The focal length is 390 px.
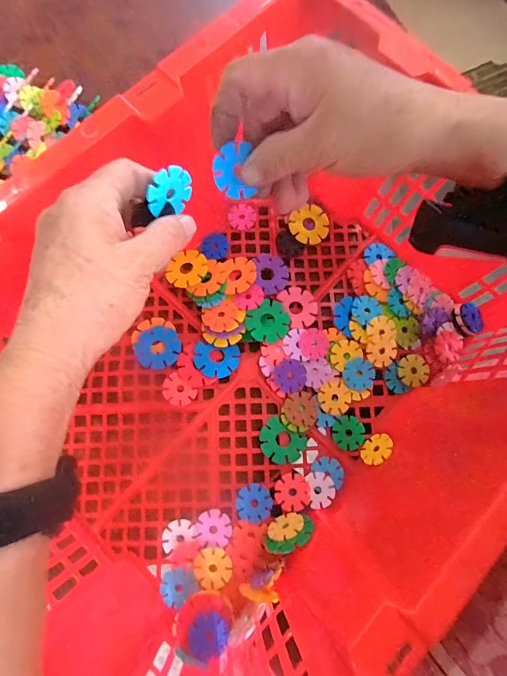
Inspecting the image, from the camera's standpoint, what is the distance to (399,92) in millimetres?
184

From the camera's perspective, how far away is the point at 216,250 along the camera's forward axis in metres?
0.402

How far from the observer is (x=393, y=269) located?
1.275 ft

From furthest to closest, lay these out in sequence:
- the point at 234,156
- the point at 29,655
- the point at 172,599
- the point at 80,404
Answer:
the point at 80,404, the point at 172,599, the point at 234,156, the point at 29,655

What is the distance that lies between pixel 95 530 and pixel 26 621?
0.622 feet

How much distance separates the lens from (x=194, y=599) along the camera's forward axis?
1.041 ft

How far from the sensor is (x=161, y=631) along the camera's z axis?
311 millimetres

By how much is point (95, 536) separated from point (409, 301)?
0.365m

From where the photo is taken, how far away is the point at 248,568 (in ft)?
1.087

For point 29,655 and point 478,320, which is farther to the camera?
point 478,320

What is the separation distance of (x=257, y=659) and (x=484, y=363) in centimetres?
28.4

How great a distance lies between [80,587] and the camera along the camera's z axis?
0.946ft

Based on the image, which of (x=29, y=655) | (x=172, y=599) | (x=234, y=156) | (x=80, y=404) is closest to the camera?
(x=29, y=655)

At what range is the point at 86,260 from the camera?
18.1 centimetres

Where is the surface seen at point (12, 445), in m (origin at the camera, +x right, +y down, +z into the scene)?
(-0.100, 0.045, 0.160)

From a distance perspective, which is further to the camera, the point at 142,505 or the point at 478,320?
the point at 478,320

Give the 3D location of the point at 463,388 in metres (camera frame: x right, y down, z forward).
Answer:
(0.179, 0.043, 0.328)

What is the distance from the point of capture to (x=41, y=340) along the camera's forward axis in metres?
0.169

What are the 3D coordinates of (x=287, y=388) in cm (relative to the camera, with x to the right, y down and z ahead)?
(3.2, 4.8, 36.5)

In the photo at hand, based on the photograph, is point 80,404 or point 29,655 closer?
point 29,655

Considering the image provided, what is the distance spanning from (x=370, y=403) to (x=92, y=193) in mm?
297

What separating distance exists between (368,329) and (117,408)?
252mm

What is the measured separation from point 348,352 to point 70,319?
0.268 m
